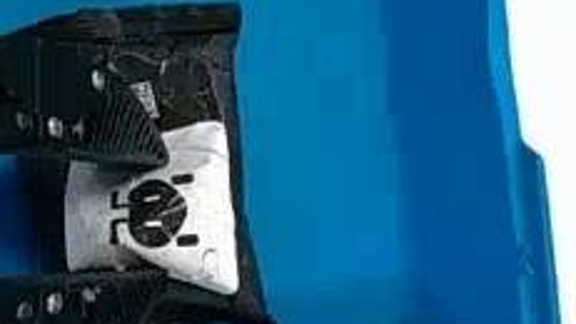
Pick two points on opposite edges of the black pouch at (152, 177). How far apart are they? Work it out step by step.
Actual size ≈ 7.6 cm
Edge pixels: (32, 191), (240, 167)
Size in the image = √((240 - 32)² + (191 - 167)²) = 209 px
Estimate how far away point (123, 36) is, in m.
0.18
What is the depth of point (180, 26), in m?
0.19
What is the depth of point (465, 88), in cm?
25.7
